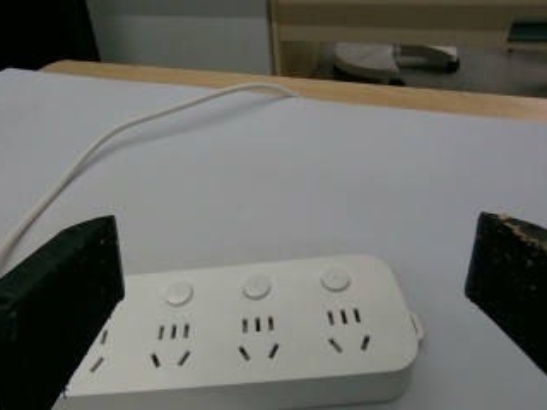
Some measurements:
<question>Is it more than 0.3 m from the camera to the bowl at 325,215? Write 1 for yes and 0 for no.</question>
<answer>Not in frame</answer>
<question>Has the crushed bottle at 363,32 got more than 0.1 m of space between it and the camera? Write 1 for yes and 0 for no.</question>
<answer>Not found</answer>
<question>Which one is closer to the lens, point 383,181 or point 541,260, in this image?</question>
<answer>point 541,260</answer>
<question>What's nearer the camera in this picture, point 327,357 or point 534,335?</question>
<answer>point 534,335</answer>
